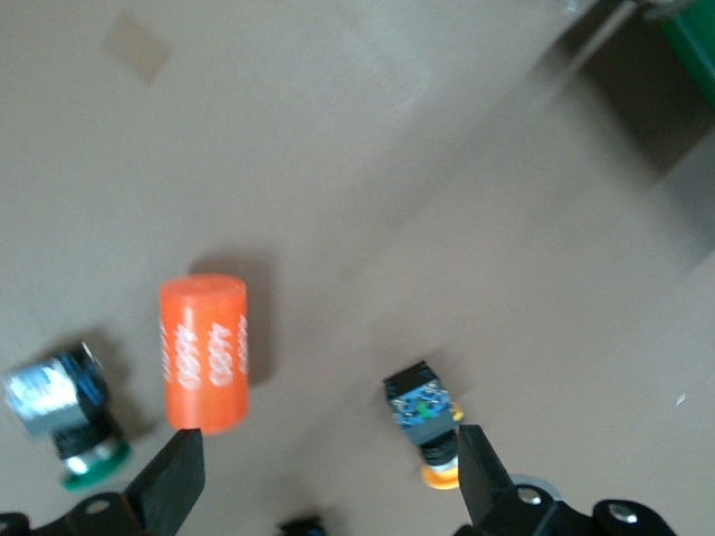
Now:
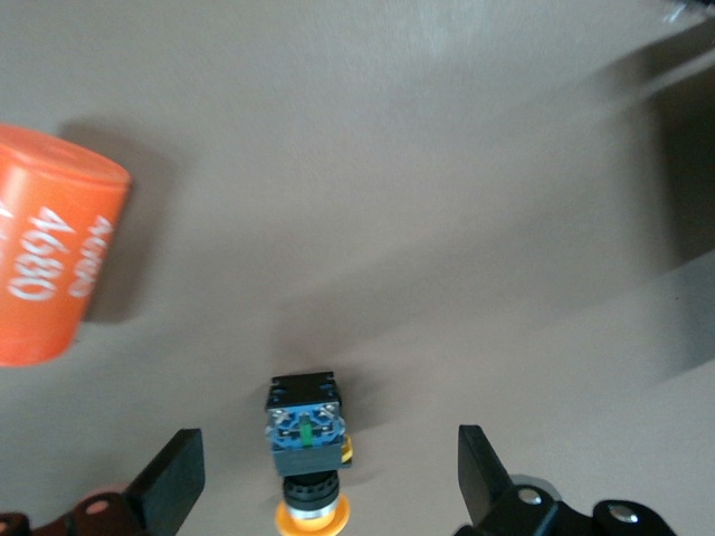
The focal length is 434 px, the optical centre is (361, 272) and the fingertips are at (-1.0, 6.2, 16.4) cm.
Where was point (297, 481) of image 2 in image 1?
[429, 446]
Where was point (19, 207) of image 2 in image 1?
[198, 331]
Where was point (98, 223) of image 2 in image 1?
[240, 319]
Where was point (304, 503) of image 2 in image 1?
[440, 459]
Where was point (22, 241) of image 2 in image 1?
[208, 348]
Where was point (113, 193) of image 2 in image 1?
[241, 298]
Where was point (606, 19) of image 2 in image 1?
[521, 34]
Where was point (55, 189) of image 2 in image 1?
[212, 310]
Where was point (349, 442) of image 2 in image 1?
[456, 405]
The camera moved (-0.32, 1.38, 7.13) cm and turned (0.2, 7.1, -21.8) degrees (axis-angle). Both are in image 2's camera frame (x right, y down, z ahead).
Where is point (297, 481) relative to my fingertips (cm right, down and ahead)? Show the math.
Same point in image 1: (429, 446)
Lens distortion: small
Without the rotation = (429, 446) rotated by (-0.2, -7.1, 21.8) degrees = (307, 450)
Shift in y = 450 - 481 = -31 px
Pixels from centre = 450 - 272 = 178 px
Depth = (focal length × move down - pixels from centre × move ahead) / shift = (434 × 1.38 - 178 × 7.13) / (-31) = (598.92 - 1269.14) / (-31) = -670.22 / (-31) = 21.6 cm
Right of the camera = (x - centre x) × depth / focal length = (297 - 361) × 21.6 / 434 = -3.2 cm
Down from the camera = (y - centre y) × depth / focal length = (481 - 272) × 21.6 / 434 = 10.4 cm
From the fingertips = (right, down, depth) - fingertips = (-3.2, 10.4, 21.6) - (-1.0, 6.2, 16.4) = (-2.2, 4.2, 5.2) cm
Would the fingertips close on that exact spot? no
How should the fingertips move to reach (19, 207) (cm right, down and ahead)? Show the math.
Same point in image 1: (198, 331)
Lens distortion: small
Without the rotation = (198, 331) rotated by (-0.2, -7.1, 21.8) degrees = (123, 257)
Shift in x = 123 - 19 = 104 px
Pixels from centre = 123 - 361 = -238 px
Depth = (focal length × move right - pixels from centre × move ahead) / shift = (434 × (-0.32) - (-238) × 7.13) / 104 = (-138.88 - (-1696.94)) / 104 = 1558.06 / 104 = 15.0 cm
Right of the camera = (x - centre x) × depth / focal length = (19 - 361) × 15.0 / 434 = -11.8 cm
Down from the camera = (y - centre y) × depth / focal length = (207 - 272) × 15.0 / 434 = -2.2 cm
From the fingertips = (right, down, depth) - fingertips = (-11.8, -2.2, 15.0) - (-1.0, 6.2, 16.4) = (-10.8, -8.4, -1.4) cm
Would the fingertips close on that exact spot? no
